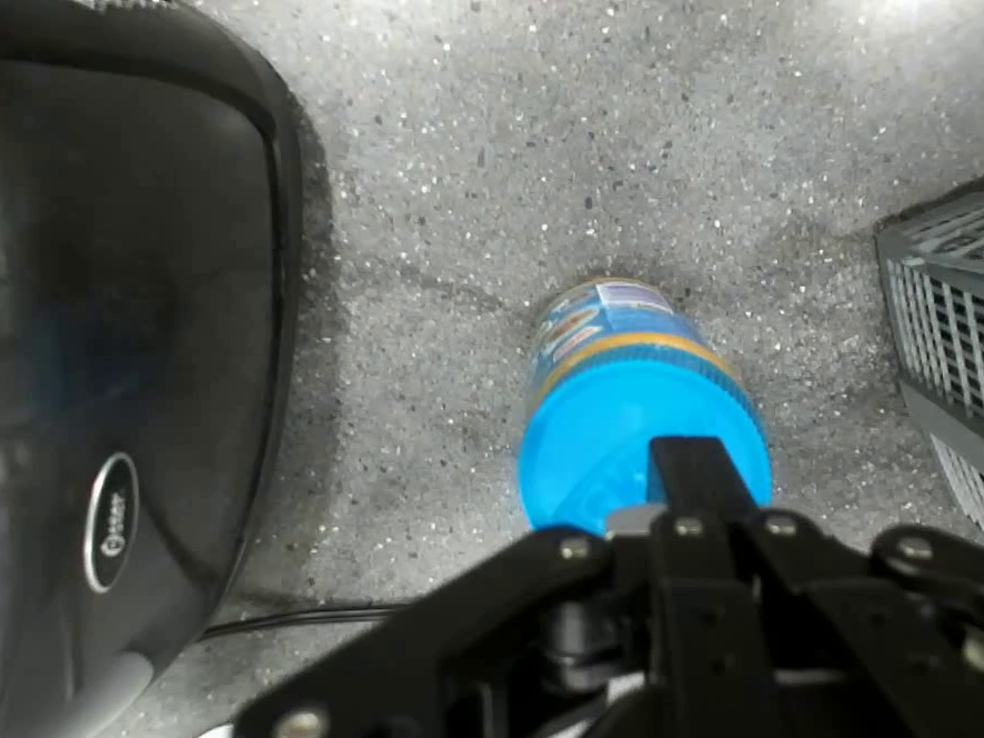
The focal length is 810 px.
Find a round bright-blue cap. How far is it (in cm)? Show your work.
Pixel: (631, 401)
Opposite edges: (519, 463), (756, 421)
Span in the image = √((756 − 519)² + (463 − 421)²) = 241 px
Physical span ≈ 6.7 cm
Distance from the camera = focal length × physical span ÷ span in the image = 810 × 6.7 ÷ 241 = 22.5 cm
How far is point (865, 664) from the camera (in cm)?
8.9
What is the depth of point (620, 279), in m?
0.33
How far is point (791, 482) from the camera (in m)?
0.38
